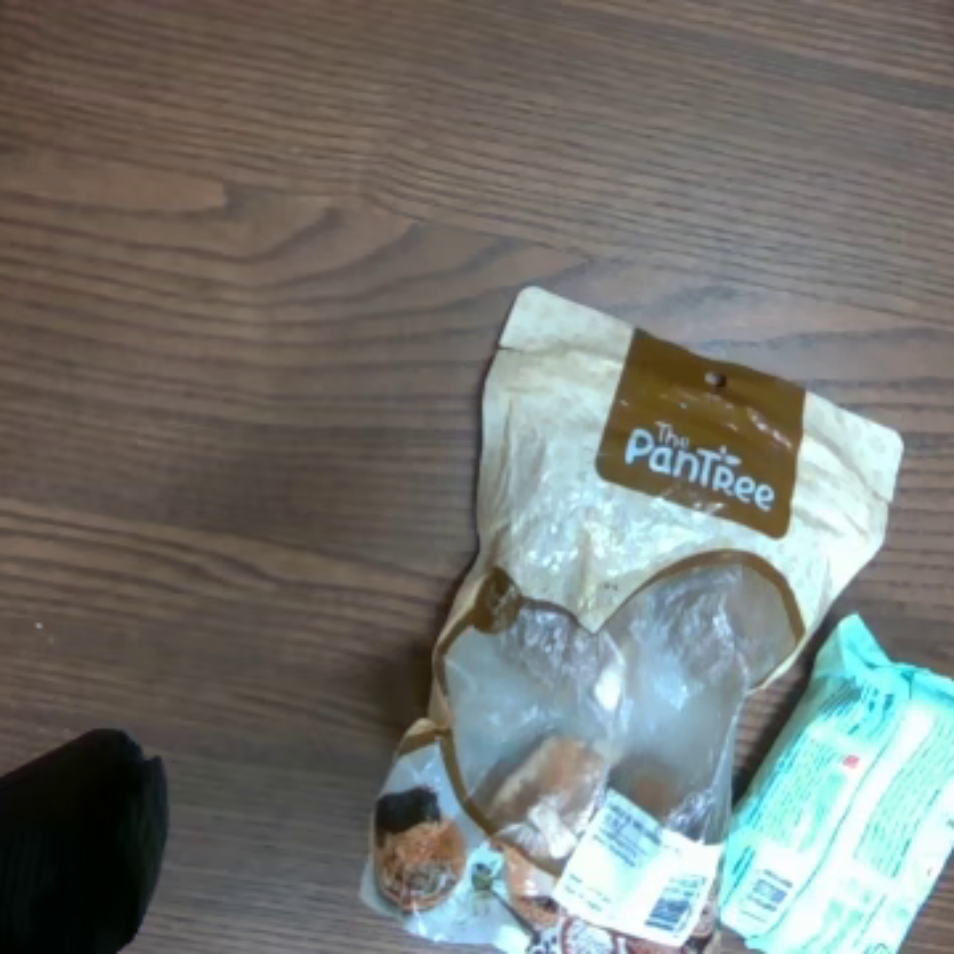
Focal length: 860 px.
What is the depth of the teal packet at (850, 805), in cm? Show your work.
Physical size ≈ 7.4 cm
Opposite edges: (765, 760), (947, 858)
Size in the image = √((947 - 765)² + (858 - 760)²) = 207 px
Distance from the camera = focal length × physical size / size in the image = 860 × 7.4 / 207 = 30.7 cm
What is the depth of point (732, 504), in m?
0.287
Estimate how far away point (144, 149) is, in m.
0.301
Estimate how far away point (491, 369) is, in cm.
30.2
